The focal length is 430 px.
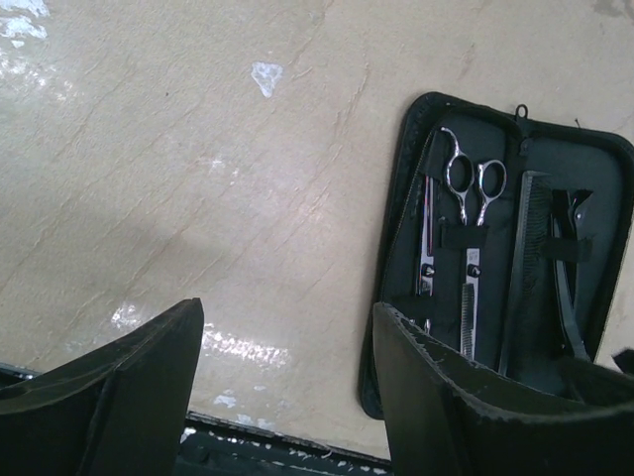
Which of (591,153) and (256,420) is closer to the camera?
(256,420)

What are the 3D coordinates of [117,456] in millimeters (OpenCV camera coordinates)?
(-37, 41, 78)

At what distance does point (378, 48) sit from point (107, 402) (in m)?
0.232

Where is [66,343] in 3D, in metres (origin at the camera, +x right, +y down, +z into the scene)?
(-0.119, 0.050, 0.199)

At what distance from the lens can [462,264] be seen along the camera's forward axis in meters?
0.289

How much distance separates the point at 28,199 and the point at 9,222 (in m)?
0.013

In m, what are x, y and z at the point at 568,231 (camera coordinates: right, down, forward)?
(0.176, -0.005, 0.300)

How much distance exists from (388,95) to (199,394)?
0.663ft

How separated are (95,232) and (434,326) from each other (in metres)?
0.216

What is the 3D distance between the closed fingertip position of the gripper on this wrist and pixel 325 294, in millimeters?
109

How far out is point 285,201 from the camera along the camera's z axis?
23.5 centimetres

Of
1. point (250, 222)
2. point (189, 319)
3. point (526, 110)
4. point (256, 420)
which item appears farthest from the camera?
point (526, 110)

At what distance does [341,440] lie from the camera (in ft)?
0.918

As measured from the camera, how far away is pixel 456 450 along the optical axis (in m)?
0.065

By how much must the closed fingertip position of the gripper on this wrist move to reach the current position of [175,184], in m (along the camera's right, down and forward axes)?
(-0.059, -0.052, 0.061)

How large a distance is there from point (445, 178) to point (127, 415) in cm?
23.3

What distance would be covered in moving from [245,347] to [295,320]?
3.3 cm

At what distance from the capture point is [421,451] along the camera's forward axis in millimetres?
84

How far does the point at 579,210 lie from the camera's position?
0.966 ft

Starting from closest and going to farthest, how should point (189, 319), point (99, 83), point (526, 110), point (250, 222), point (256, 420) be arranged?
point (189, 319), point (99, 83), point (250, 222), point (256, 420), point (526, 110)

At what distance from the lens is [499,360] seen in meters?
0.315

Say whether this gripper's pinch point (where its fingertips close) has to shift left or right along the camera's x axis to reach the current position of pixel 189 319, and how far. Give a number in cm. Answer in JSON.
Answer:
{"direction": "left", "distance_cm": 2.7}

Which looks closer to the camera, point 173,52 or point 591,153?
point 173,52

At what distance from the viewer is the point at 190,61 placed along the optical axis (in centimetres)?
20.3

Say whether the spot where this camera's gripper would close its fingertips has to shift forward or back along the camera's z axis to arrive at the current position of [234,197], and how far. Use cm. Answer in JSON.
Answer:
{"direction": "forward", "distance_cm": 7.5}

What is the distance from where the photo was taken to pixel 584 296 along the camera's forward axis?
312mm
